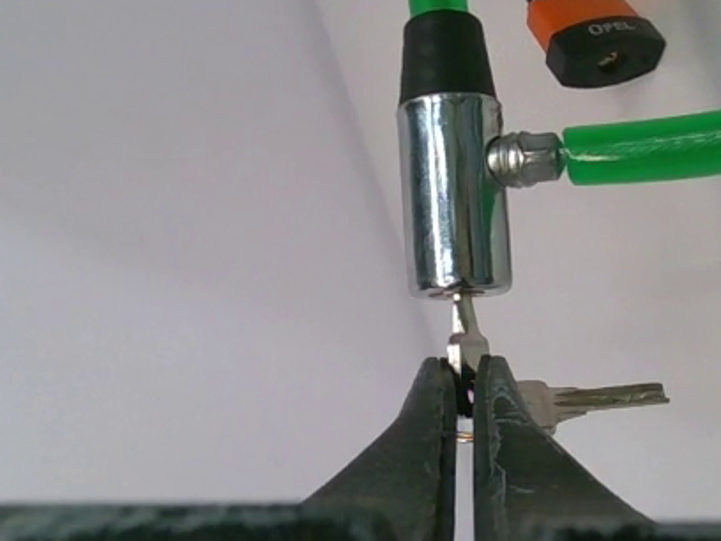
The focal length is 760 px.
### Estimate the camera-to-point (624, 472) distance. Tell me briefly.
Depth: 17.6 inches.

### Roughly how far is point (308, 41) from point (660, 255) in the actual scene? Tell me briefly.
About 20.4 inches.

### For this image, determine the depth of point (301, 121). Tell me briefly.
Estimated at 30.0 inches.

